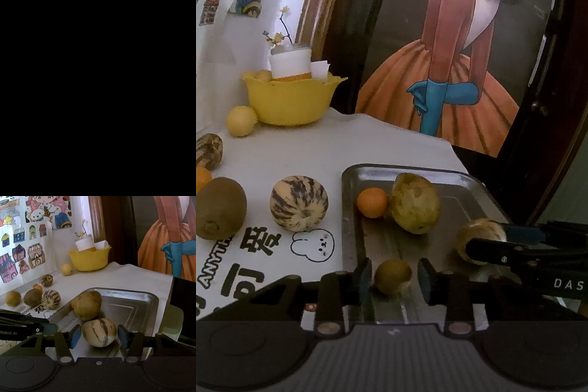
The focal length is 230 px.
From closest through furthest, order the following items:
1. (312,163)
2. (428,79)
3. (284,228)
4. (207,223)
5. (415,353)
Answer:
(415,353) → (207,223) → (284,228) → (312,163) → (428,79)

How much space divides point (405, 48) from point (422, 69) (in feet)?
0.297

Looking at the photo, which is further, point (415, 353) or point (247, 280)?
point (247, 280)

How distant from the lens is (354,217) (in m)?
0.218

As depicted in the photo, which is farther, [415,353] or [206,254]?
[206,254]

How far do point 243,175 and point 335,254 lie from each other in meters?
0.170

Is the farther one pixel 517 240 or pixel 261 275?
pixel 517 240

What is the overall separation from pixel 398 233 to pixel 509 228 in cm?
11.4

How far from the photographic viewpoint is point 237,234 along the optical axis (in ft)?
0.554

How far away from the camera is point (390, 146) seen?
1.364 ft

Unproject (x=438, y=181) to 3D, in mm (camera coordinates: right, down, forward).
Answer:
(70, -21, 326)

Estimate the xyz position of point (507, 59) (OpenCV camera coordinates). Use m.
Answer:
(0.419, -0.507, 0.627)

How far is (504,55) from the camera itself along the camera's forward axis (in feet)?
2.033

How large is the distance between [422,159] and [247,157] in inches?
11.63

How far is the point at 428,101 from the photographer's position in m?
0.728

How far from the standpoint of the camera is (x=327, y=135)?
391 mm

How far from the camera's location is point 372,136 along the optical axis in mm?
437

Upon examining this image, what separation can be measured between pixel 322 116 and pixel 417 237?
378 millimetres

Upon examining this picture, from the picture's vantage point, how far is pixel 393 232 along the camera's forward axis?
0.743ft

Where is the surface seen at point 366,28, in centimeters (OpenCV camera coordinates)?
(-8.3, -54.2, 57.1)

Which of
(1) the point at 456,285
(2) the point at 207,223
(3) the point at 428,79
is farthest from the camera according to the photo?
(3) the point at 428,79

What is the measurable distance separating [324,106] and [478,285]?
0.420 m

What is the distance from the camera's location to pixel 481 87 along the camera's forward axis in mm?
695
